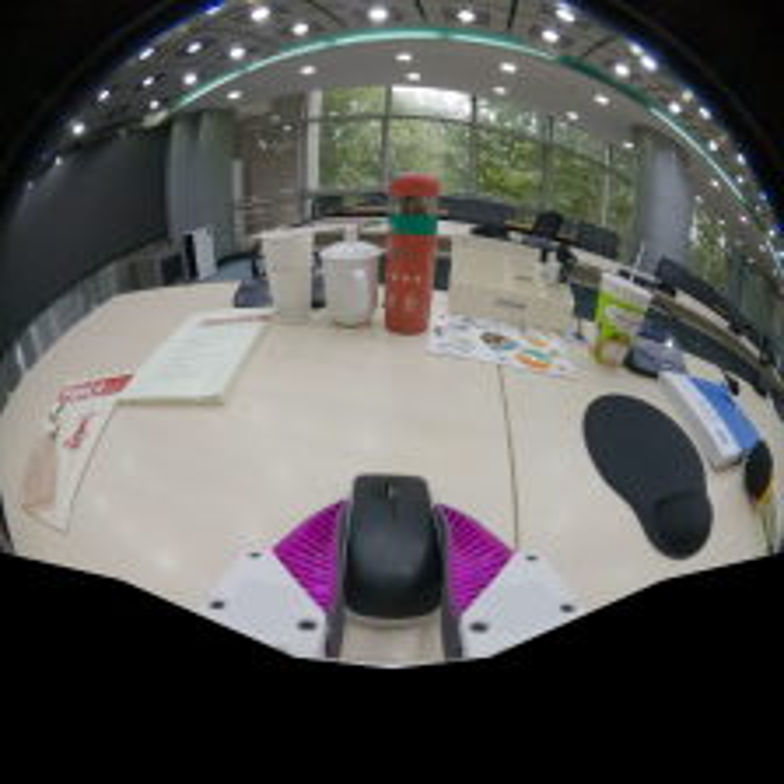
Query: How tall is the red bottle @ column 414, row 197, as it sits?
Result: 21.0 centimeters.
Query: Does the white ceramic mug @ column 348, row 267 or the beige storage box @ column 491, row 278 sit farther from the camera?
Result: The beige storage box.
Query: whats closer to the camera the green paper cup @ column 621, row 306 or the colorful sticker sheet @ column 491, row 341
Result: The green paper cup.
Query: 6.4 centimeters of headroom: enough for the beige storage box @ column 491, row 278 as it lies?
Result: No.
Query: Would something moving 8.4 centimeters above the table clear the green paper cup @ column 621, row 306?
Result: No.
